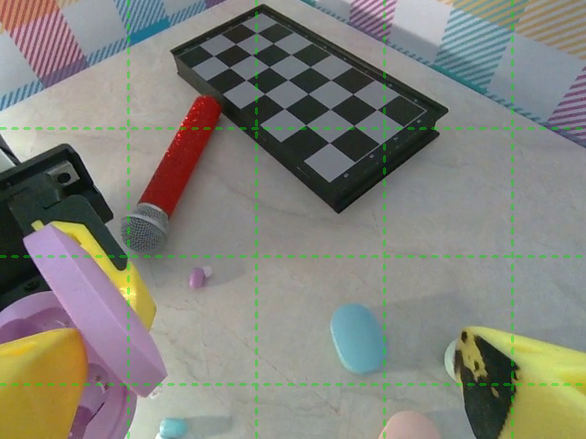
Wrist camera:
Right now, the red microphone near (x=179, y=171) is 38 cm from the gripper tips.
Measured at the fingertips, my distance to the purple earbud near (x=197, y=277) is 31 cm.
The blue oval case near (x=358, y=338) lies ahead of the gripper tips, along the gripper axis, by 18 cm.
